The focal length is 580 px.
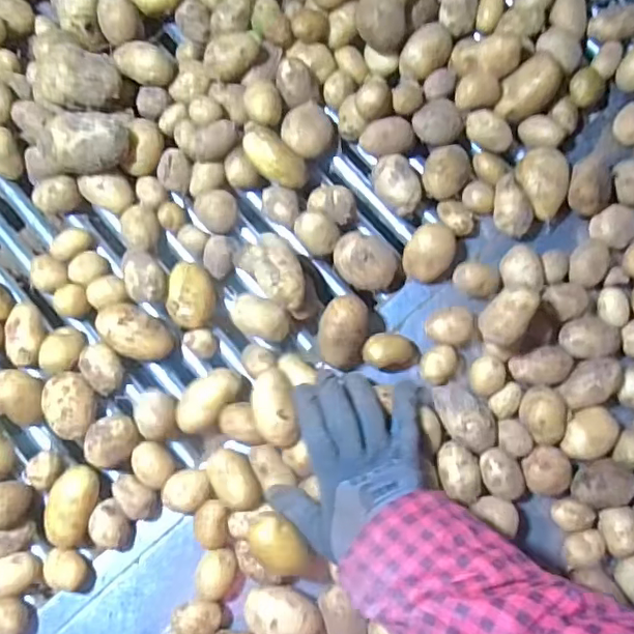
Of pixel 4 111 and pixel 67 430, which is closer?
pixel 67 430

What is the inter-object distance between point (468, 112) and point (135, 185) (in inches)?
13.63

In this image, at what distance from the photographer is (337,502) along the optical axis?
470 mm

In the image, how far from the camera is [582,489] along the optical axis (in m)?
0.530

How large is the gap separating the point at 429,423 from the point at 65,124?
1.427 ft

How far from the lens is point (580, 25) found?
634mm

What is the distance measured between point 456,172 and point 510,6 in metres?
0.211

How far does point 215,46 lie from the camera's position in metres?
0.581

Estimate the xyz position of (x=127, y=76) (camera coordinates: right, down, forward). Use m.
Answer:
(-0.191, -0.244, 0.590)

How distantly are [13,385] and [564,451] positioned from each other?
1.678 feet

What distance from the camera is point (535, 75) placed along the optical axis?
580 millimetres

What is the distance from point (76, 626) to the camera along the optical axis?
0.518m

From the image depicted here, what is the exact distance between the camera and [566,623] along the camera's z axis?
0.377 m

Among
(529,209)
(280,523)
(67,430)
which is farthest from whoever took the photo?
(529,209)

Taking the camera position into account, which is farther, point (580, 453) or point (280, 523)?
point (580, 453)

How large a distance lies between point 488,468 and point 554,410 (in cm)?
8.1

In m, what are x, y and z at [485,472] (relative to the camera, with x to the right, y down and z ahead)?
(0.153, 0.142, 0.531)

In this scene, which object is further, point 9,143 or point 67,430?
point 9,143

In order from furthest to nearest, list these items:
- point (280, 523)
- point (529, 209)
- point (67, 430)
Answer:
point (529, 209)
point (67, 430)
point (280, 523)

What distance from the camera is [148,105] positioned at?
599mm

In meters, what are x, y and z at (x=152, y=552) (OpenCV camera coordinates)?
(-0.151, 0.216, 0.535)

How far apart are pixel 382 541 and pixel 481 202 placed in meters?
0.339

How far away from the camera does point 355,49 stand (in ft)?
2.052
